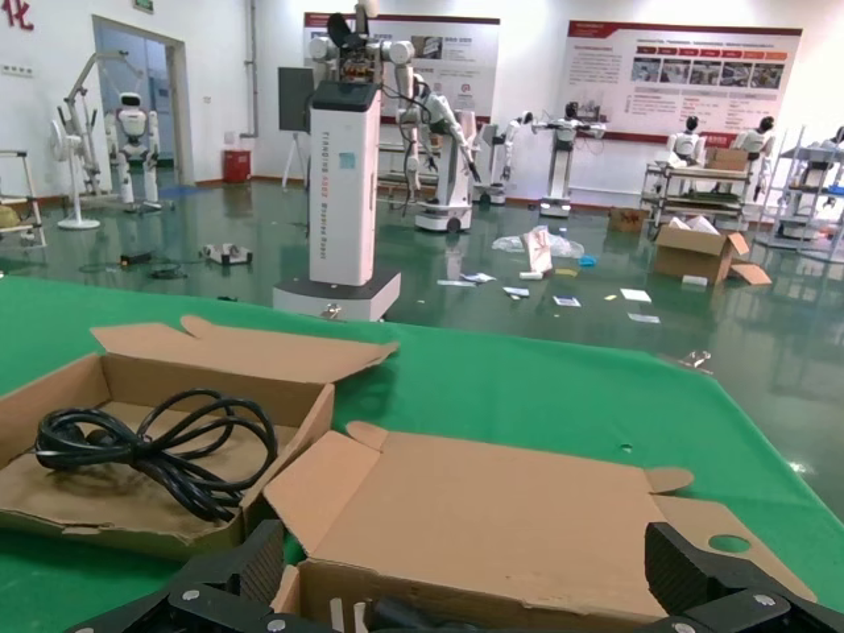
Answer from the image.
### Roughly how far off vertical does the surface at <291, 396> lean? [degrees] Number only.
2

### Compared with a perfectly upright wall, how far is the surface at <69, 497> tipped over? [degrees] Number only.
88

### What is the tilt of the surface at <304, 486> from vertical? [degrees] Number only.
59

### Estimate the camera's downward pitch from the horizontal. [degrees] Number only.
20

